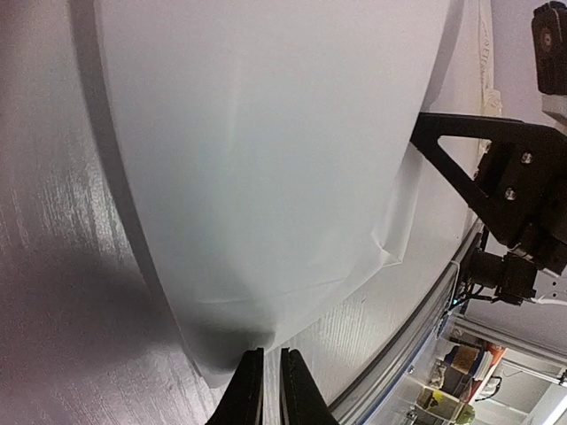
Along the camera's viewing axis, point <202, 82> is 6.4 centimeters out.
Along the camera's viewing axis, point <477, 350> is 64.4 centimeters out.
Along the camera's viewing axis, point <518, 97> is 46.6 centimeters out.
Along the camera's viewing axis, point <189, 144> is 6.7 centimeters out.
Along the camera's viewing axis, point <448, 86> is 22.8 centimeters out.
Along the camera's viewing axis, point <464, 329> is 67.1 centimeters out.
